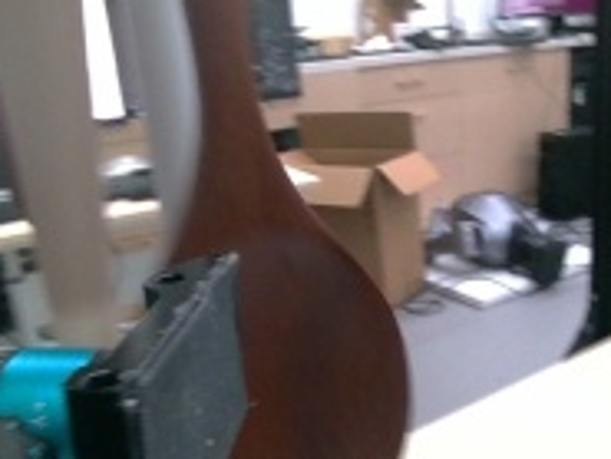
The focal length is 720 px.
Would you say the dark wooden spoon at pixel [292, 354] lies more than 300 mm from where the camera is? Write 1 for yes and 0 for no.
Answer:
0
At what distance from the camera does point [596, 397] appear (mm)? Number only.
Answer:
628
Depth reading at point [411, 219] (mm)? Number only.
Answer:
2580
closer one? point [312, 437] / point [506, 259]
Answer:
point [312, 437]
Find out if point [226, 113] is farther than 200 mm from the camera
Write 1 for yes and 0 for no.
Answer:
0
How much distance lies between point [183, 305] and the dark wooden spoon at pixel [292, 354], point to point (mm)? Number only.
Answer:
88
whether point [249, 246] is farther from the viewer than point [183, 305]
Write 1 for yes and 0 for no.
Answer:
1
